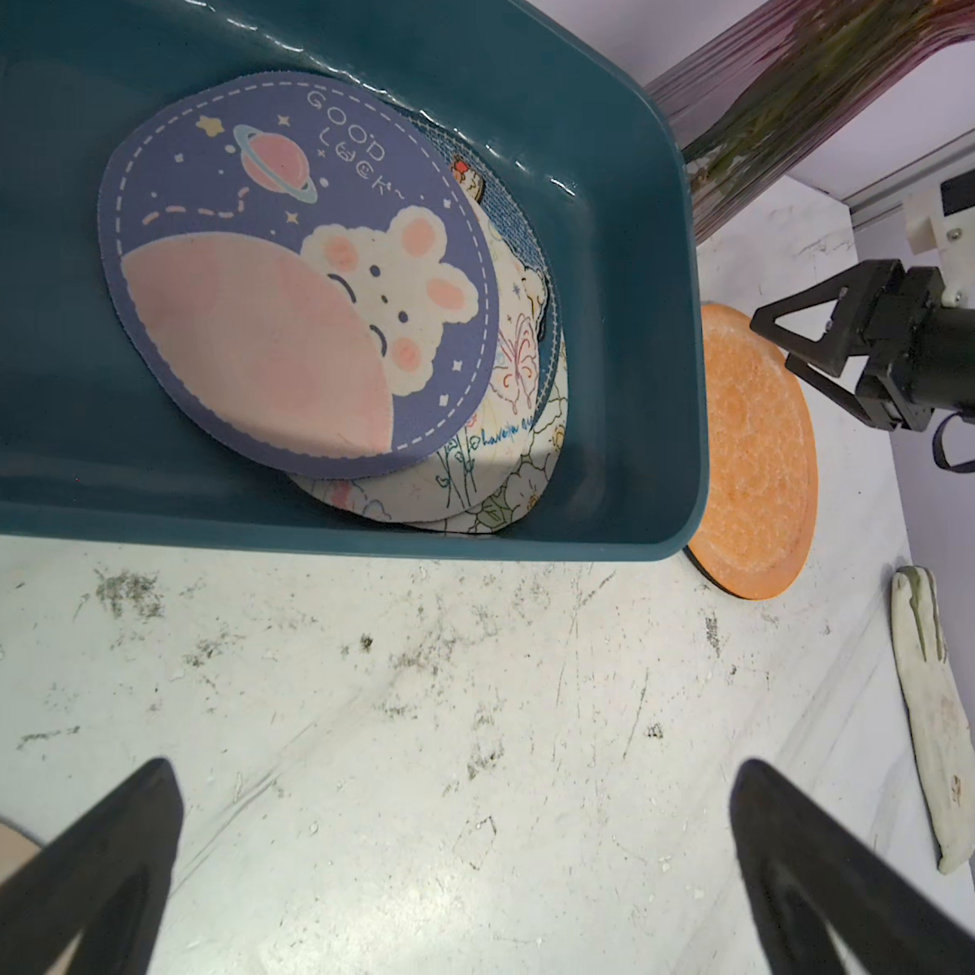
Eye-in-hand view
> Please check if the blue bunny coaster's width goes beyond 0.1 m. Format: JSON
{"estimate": true}
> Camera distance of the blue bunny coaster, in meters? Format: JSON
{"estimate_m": 0.229}
